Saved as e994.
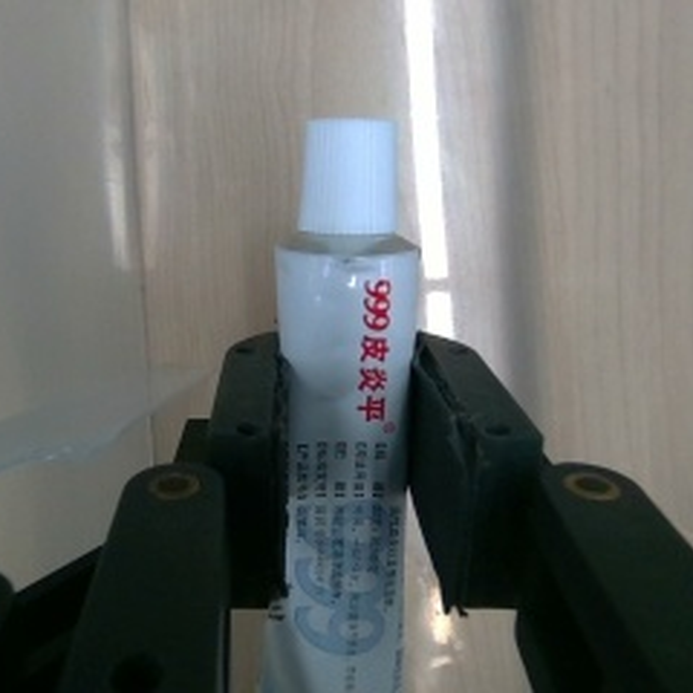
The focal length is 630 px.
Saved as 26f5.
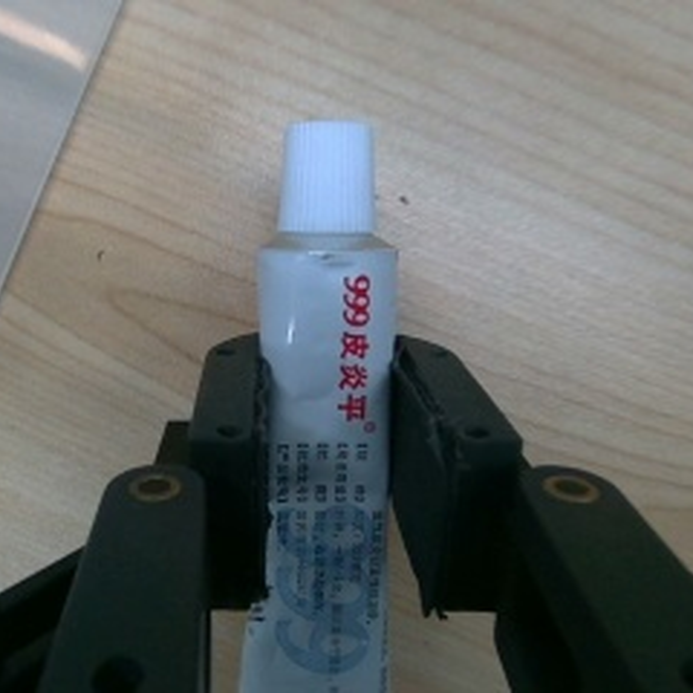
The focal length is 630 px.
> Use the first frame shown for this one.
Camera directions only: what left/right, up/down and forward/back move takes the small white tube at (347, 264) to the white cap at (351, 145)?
0.1 centimetres to the right, 1.8 centimetres up and 0.3 centimetres forward
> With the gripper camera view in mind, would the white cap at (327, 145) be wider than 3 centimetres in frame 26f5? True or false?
False
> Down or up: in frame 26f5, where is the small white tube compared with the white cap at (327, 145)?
Down
